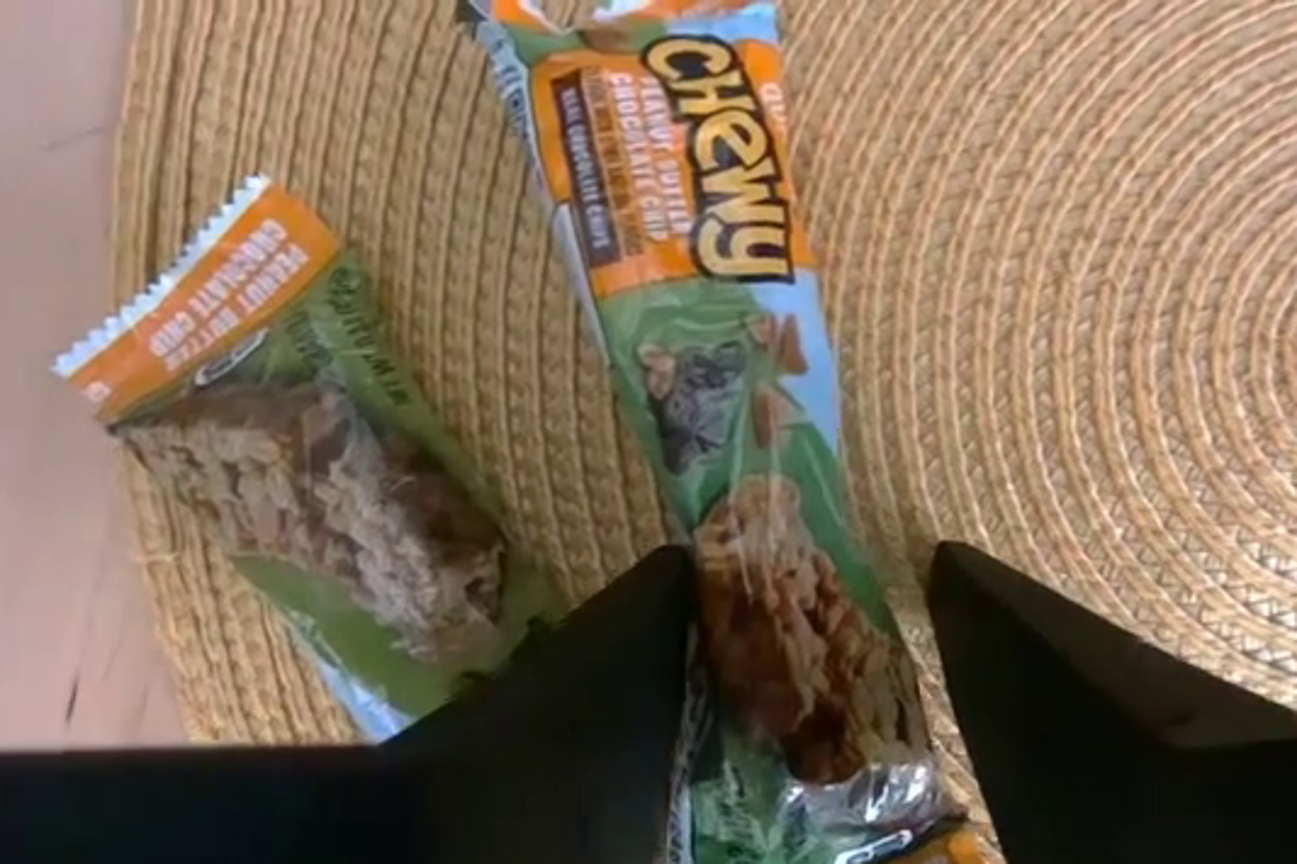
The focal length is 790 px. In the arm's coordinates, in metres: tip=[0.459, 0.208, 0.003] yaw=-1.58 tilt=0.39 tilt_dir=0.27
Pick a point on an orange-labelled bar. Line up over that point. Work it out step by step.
Orange-labelled bar: at (711, 417)
Spot straight below the gripper: (807, 575)
Offset right in the image ≈ -0.010 m
Offset up in the image ≈ 0.021 m
Image right, in the arm's axes = (cos(yaw), sin(yaw)) = (cos(-1.58), sin(-1.58)) = (-0.009, -1.000)
Image up, in the arm's axes = (-sin(yaw), cos(yaw)) = (1.000, -0.009)
Move = offset right × image right + offset up × image up = -0.010 × (-0.009, -1.000) + 0.021 × (1.000, -0.009) = (0.021, 0.010) m
Target = tip + move = (0.459, 0.208) + (0.021, 0.010) = (0.480, 0.218) m
Length of the move = √(0.021² + 0.010²) = 0.023 m
Already lined up (within 0.02 m)? 0.023 ≥ 0.02, so no
